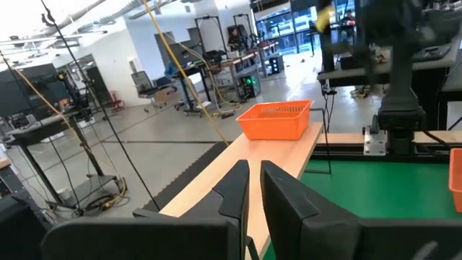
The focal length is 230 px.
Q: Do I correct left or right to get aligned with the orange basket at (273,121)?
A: Right.
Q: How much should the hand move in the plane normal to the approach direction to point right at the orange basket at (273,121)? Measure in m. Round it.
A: Right by 0.08 metres and down by 0.10 metres.
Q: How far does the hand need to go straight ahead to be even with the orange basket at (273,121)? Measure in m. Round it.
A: 0.39 metres.
